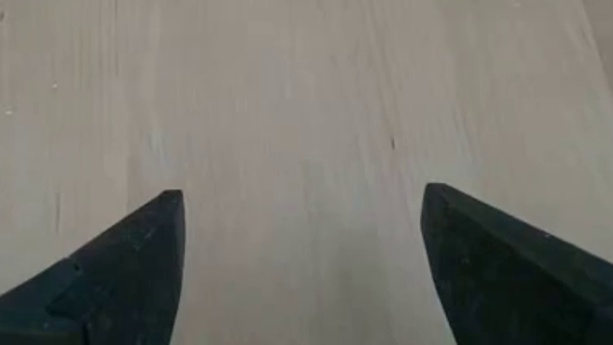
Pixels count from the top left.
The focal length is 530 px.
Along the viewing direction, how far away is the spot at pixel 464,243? About 92 mm
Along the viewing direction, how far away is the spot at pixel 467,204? About 97 mm
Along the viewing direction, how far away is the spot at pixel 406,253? About 141 mm
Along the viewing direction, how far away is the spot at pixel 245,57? About 148 mm
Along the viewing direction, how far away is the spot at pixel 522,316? About 77 mm
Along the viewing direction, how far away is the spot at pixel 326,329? About 132 mm
